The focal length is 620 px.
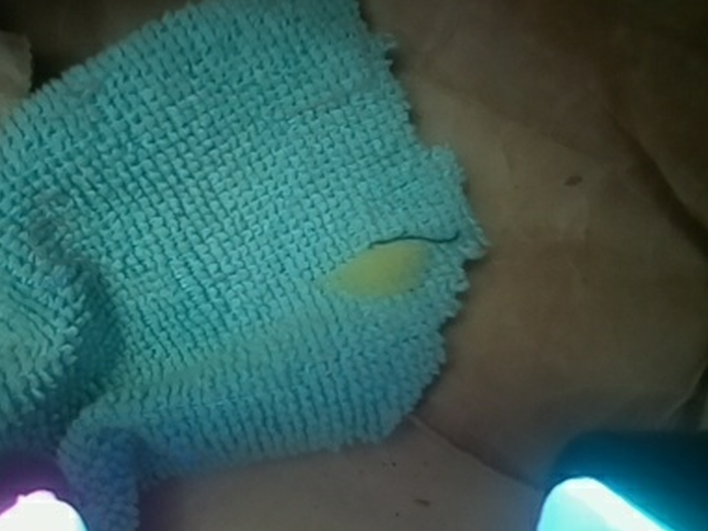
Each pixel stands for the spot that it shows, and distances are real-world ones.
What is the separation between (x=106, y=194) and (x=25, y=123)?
1.7 cm

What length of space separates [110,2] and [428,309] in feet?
0.279

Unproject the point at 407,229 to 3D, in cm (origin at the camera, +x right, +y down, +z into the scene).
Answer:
(0.9, -0.6, 10.6)

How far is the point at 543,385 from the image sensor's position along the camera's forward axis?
0.378 ft

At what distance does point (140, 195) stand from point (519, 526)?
0.091 m

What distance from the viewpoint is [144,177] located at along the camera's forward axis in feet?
0.319

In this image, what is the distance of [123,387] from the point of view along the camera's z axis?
3.96 inches

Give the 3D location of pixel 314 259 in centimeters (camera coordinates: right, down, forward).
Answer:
(-0.7, -0.1, 10.5)

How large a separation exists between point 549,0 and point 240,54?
54 millimetres

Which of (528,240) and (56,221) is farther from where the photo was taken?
(528,240)

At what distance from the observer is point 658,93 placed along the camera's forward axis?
0.107 m

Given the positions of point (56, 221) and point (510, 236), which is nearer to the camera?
point (56, 221)

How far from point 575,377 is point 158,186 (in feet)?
0.268

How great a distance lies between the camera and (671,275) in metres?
0.118

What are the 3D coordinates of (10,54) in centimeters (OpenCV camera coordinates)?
(-5.6, -3.4, 9.3)

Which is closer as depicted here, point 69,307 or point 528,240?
point 69,307

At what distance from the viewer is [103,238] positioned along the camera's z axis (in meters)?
0.099

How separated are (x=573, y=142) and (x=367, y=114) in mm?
42

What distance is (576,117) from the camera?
0.118m

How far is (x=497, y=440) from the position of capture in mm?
115

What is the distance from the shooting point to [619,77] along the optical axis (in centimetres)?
11.0
